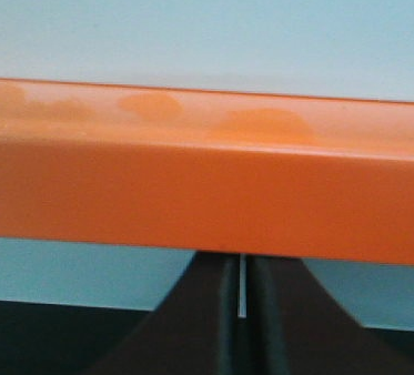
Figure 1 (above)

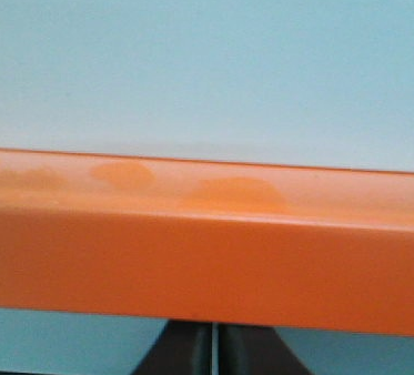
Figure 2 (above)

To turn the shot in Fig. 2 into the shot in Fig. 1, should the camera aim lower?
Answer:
yes
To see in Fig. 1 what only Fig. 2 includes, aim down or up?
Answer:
up
